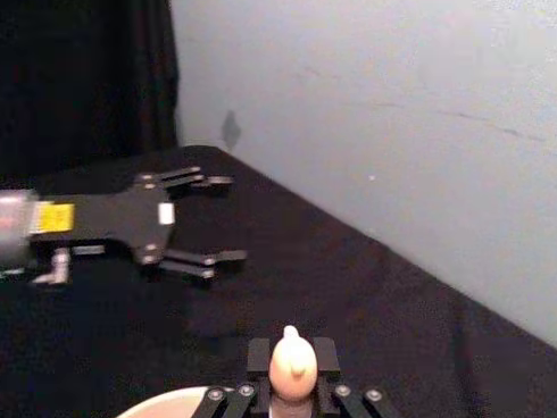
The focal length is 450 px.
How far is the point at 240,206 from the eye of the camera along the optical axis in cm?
63.1

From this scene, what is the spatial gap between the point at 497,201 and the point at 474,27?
157mm

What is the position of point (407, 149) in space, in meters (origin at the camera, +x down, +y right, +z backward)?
(-0.065, 0.140, -0.487)

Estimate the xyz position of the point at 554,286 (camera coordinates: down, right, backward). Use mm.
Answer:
(69, 243, -395)

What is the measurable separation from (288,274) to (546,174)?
0.862 ft

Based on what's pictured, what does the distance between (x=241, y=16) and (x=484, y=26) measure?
392 millimetres

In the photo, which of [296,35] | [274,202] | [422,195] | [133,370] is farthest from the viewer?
[274,202]

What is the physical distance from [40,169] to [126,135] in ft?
0.592

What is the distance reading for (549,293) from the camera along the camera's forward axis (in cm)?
40.0

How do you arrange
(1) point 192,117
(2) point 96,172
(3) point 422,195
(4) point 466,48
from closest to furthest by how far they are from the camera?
(4) point 466,48, (3) point 422,195, (2) point 96,172, (1) point 192,117

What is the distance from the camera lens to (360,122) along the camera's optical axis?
532mm

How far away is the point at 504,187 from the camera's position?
16.08 inches

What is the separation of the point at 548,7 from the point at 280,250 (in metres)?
0.345

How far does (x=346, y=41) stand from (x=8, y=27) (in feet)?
1.956

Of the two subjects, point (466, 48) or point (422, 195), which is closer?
point (466, 48)

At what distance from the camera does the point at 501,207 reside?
1.363ft

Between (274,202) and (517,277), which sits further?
(274,202)

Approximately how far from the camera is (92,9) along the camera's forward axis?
31.95 inches

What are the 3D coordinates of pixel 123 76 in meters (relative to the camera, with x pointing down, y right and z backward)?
(-0.264, -0.309, -0.883)

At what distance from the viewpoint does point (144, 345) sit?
0.391 metres

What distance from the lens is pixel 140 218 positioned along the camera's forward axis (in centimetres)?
32.4

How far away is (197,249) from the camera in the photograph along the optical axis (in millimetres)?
532

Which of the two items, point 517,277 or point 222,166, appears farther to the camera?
point 222,166
